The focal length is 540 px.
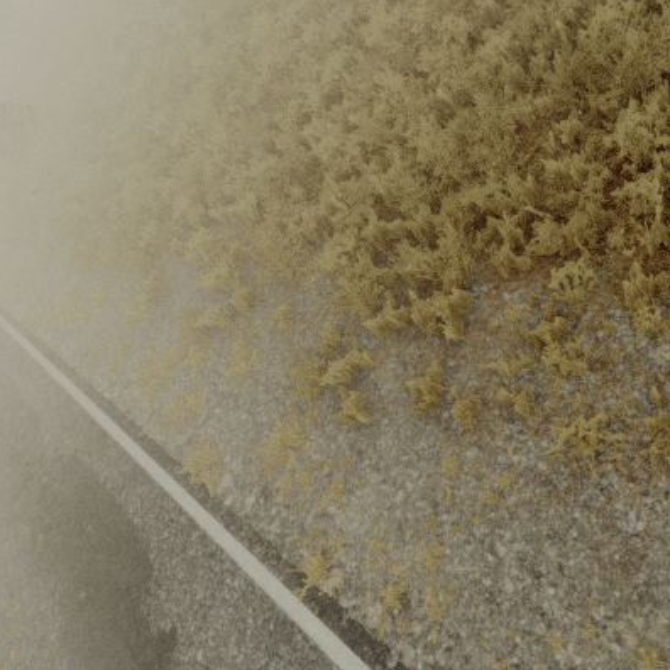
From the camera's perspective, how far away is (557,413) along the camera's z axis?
171 inches

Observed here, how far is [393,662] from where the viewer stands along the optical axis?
4.46 meters

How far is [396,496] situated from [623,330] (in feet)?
7.99

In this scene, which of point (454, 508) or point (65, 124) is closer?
point (454, 508)

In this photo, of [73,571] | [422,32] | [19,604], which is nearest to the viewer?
[422,32]

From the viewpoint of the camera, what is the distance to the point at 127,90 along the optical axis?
1472 cm

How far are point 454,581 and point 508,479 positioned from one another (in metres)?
0.92

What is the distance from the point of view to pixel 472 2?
22.5 feet

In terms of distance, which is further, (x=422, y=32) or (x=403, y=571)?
(x=422, y=32)

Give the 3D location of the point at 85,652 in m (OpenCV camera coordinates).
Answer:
(-3.05, 3.88, 6.80)

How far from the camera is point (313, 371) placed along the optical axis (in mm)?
6014

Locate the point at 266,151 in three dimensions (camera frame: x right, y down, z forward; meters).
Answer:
(-1.14, -3.07, 8.98)

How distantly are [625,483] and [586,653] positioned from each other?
1.17 metres

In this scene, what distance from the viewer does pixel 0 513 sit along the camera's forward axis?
32.1 ft

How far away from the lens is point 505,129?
18.5ft

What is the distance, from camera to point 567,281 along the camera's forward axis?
4.52m

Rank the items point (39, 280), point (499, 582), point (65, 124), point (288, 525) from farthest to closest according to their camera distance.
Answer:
1. point (65, 124)
2. point (39, 280)
3. point (288, 525)
4. point (499, 582)

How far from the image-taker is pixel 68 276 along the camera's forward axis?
12.6 meters

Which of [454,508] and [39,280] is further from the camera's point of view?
[39,280]

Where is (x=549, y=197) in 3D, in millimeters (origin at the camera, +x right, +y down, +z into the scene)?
(2139, -1381, 5328)

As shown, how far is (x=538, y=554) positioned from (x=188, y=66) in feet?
39.2

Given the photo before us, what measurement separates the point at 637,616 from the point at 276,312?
4.70m

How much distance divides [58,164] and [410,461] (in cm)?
1593
